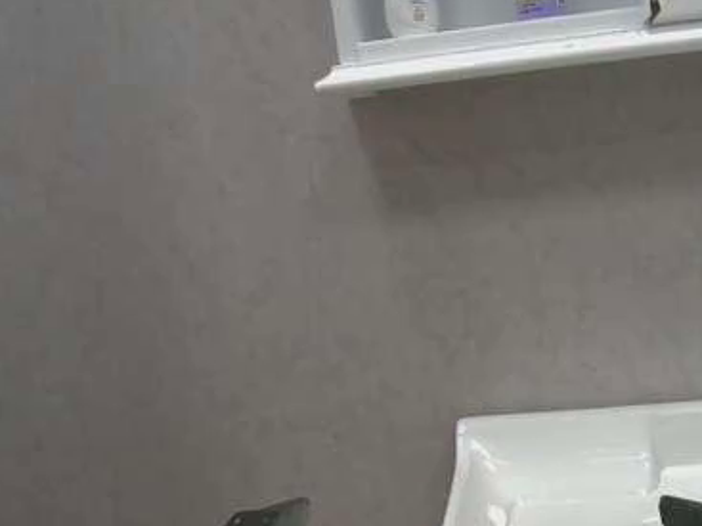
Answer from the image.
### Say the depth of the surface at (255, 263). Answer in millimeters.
Somewhere near 871 mm.

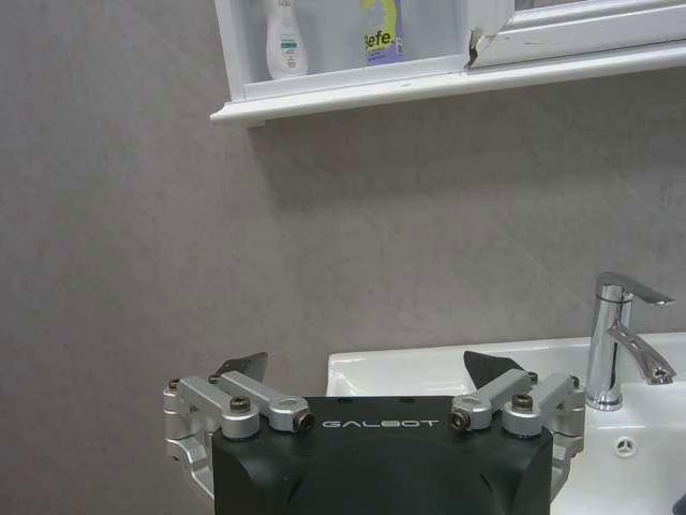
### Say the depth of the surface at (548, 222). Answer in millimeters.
Somewhere near 598 mm.

